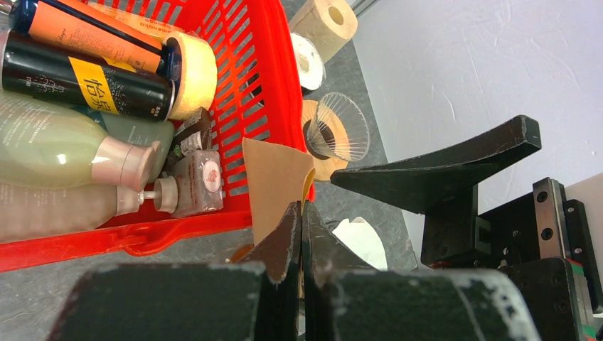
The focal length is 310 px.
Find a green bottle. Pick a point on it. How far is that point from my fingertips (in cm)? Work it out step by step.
Where the fingertips would meet: at (302, 209), depth ≈ 14.9 cm
Green bottle: at (61, 153), depth ≈ 26.9 cm
Ahead = object depth - fingertip depth = 26.9 - 14.9 = 12.0 cm
Right of the fingertips ≈ -21.5 cm
Down from the fingertips ≈ -3.5 cm
Distance = √(ahead² + right² + down²) = √(12.0² + (-21.5)² + (-3.5)²) = 24.9 cm
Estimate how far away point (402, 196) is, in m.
0.212
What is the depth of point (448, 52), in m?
0.688
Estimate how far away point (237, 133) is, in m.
0.399
